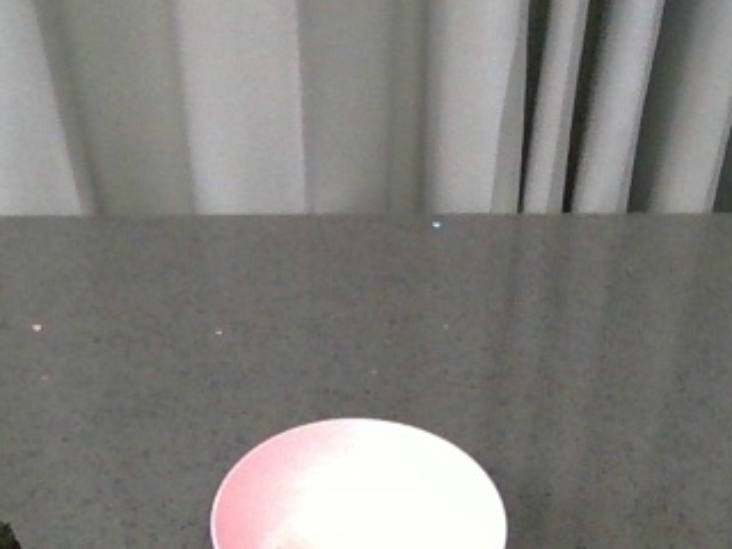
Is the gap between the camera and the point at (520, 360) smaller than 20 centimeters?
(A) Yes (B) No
(B)

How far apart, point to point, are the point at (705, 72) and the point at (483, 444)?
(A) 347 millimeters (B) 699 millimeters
(A)

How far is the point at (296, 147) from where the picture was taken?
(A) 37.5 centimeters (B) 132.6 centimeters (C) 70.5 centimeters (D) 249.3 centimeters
(C)

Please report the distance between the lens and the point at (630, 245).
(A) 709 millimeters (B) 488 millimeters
(A)

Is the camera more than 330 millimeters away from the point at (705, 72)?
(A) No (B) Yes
(B)

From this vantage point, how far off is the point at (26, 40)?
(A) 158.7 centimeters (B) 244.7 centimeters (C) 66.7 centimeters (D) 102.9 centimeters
(C)

